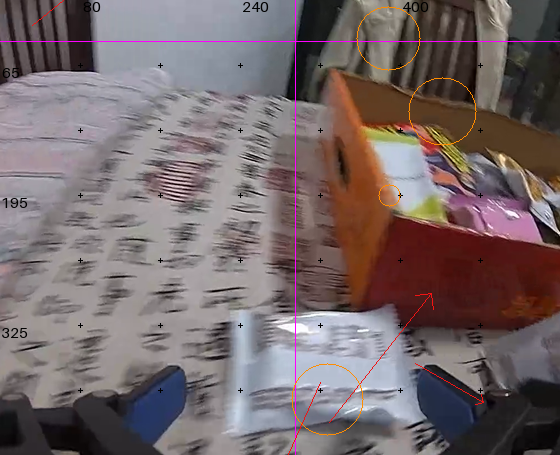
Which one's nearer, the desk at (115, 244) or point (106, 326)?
point (106, 326)

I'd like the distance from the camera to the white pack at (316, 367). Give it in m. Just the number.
0.170

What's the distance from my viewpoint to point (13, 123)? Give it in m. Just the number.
0.316

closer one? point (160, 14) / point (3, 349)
point (3, 349)

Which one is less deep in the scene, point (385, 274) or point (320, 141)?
point (385, 274)

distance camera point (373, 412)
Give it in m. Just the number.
0.163

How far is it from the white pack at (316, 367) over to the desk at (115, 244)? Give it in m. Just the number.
0.139

